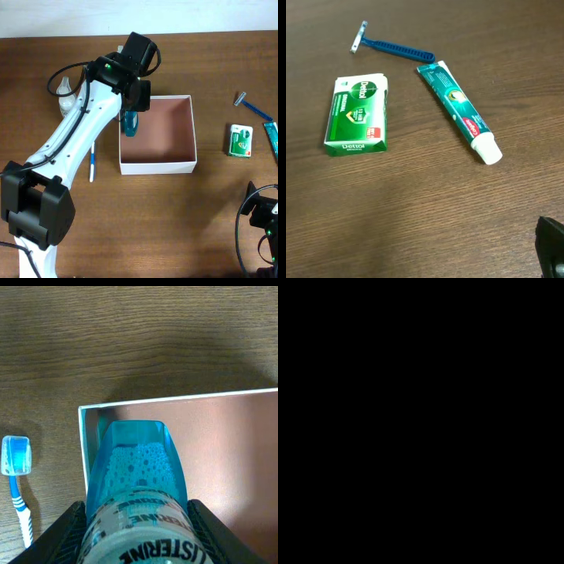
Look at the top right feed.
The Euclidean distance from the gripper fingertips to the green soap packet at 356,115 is 17.0 cm.
